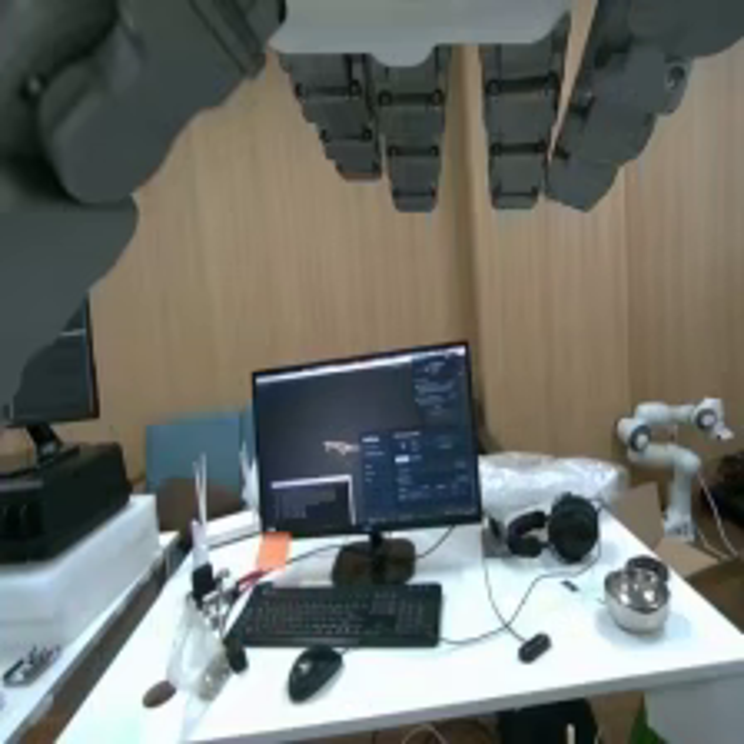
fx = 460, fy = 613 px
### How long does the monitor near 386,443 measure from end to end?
534 mm

